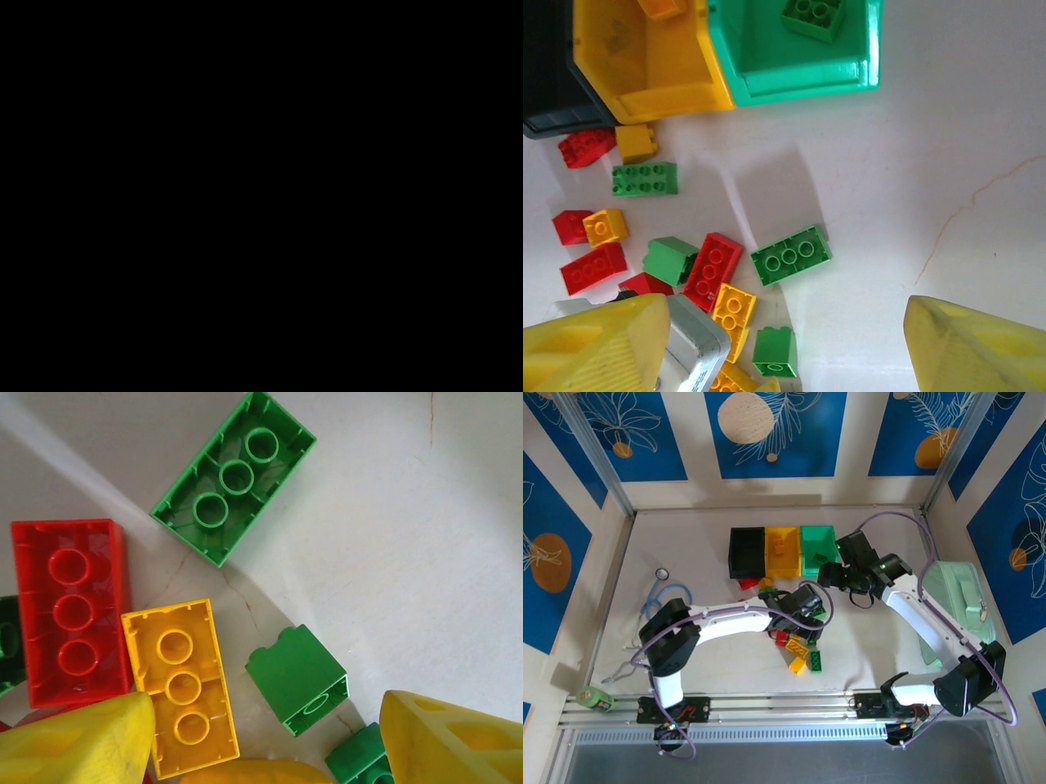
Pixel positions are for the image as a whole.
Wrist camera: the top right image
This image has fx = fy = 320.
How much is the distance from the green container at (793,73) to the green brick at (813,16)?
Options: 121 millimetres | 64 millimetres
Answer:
64 millimetres
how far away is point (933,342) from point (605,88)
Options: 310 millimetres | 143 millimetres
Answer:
310 millimetres
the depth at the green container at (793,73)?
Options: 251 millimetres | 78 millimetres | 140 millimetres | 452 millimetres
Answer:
251 millimetres
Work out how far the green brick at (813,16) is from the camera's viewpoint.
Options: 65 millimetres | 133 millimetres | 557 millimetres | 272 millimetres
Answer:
272 millimetres
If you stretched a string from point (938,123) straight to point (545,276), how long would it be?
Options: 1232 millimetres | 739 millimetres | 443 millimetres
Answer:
443 millimetres
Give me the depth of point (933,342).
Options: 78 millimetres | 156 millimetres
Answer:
78 millimetres
